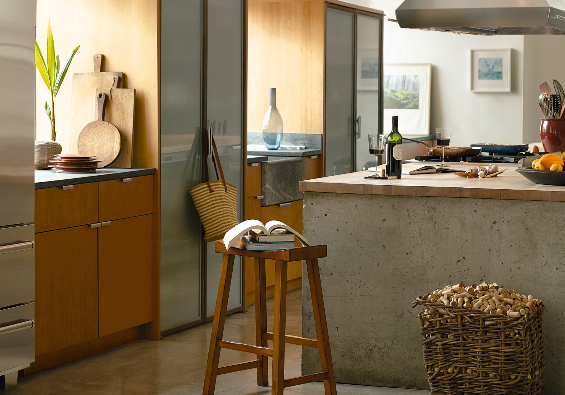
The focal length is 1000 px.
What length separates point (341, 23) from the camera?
785 centimetres

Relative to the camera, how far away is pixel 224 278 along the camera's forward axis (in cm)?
423

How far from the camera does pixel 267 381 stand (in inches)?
177

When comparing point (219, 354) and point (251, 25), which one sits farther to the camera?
point (251, 25)

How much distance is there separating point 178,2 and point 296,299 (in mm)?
2403

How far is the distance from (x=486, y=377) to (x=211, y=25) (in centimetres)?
279

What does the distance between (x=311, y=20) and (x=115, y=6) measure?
96.6 inches

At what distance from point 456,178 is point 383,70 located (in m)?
4.41

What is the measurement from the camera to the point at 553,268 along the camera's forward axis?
4.23m

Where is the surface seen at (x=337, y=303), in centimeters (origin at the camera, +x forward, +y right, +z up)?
(455, 25, -48)

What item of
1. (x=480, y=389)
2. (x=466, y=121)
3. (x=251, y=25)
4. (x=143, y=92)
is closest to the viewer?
(x=480, y=389)

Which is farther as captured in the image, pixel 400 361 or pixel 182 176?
pixel 182 176

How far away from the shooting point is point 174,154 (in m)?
5.54

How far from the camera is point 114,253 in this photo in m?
5.10

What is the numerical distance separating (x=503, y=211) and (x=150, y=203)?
77.6 inches

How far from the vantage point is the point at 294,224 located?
729 cm

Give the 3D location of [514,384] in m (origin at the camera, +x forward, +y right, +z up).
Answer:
(3.99, 0.91, -0.73)

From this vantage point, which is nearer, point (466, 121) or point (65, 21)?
point (65, 21)

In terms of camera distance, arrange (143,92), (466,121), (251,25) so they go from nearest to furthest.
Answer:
(143,92) → (251,25) → (466,121)

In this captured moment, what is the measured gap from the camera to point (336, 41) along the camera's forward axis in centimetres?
777

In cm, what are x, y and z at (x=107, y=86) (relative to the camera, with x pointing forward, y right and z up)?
(533, -95, 60)

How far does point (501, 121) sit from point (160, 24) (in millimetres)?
5794

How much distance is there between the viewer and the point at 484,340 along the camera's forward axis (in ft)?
13.0
